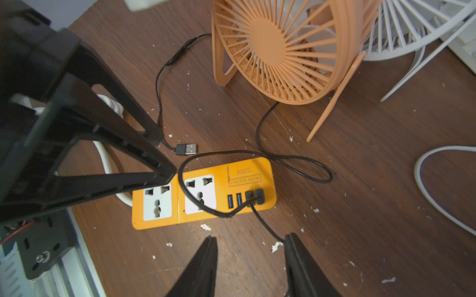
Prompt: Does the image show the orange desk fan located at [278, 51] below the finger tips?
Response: no

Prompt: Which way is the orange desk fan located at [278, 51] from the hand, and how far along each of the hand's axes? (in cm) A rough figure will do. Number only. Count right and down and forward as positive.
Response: [3, -9, 9]

